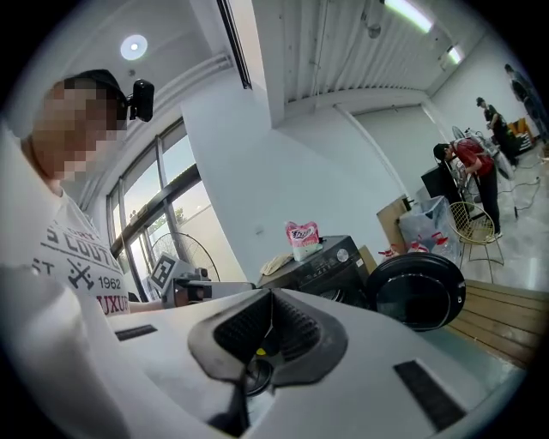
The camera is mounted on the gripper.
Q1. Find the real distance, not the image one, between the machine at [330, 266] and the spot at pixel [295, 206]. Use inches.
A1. 35 inches.

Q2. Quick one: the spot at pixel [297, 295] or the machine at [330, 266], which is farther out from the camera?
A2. The machine at [330, 266].

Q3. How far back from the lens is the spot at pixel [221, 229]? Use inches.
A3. 57 inches.

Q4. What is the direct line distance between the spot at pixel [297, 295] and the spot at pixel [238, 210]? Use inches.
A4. 56 inches.

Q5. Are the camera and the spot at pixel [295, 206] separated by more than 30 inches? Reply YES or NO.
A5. YES.

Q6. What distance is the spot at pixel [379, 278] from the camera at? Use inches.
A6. 18 inches.

